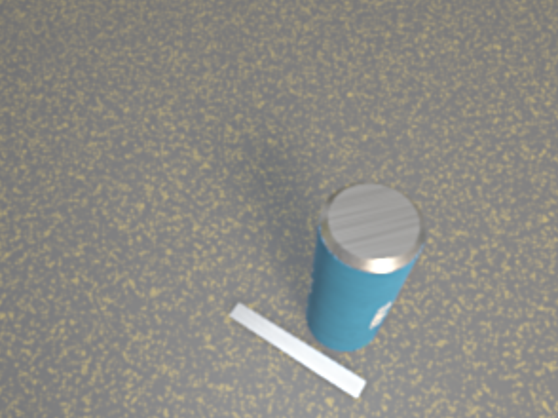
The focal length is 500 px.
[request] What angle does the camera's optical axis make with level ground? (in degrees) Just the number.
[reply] 57
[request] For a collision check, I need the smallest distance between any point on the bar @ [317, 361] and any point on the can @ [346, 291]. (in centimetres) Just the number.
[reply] 0.6
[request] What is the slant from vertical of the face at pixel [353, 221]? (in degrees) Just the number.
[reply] 90
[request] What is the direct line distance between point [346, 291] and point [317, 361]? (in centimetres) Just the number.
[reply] 9.8
